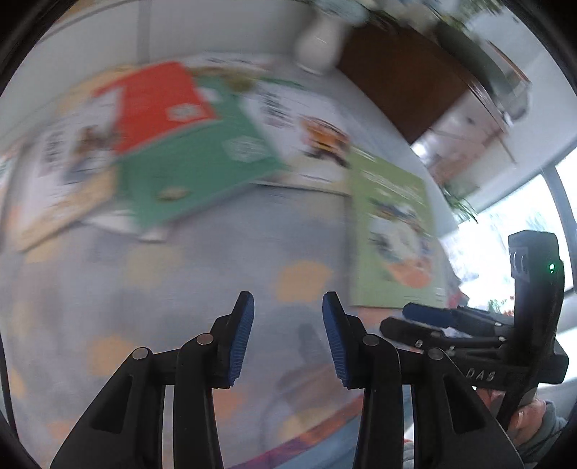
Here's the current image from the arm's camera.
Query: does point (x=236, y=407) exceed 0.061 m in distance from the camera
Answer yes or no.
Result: Yes.
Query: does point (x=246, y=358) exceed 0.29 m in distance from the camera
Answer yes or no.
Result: No.
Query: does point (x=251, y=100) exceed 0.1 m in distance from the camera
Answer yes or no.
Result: Yes.
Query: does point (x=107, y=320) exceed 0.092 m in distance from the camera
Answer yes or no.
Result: Yes.
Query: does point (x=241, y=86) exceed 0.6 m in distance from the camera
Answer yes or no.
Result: No.
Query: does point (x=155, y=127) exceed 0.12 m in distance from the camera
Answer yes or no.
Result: Yes.
